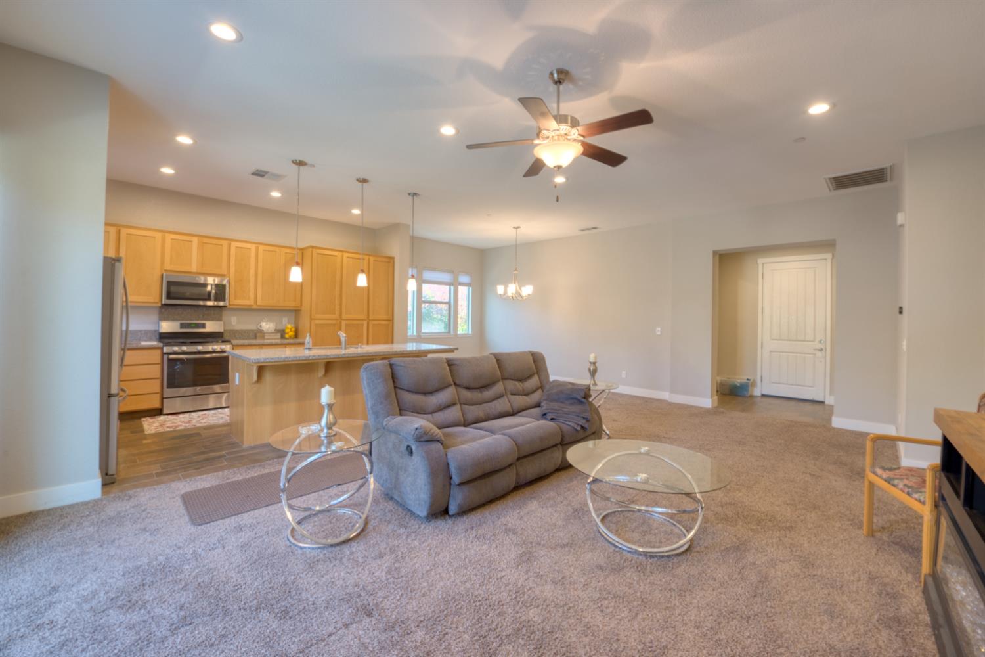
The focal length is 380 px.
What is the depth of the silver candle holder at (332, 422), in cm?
235.3
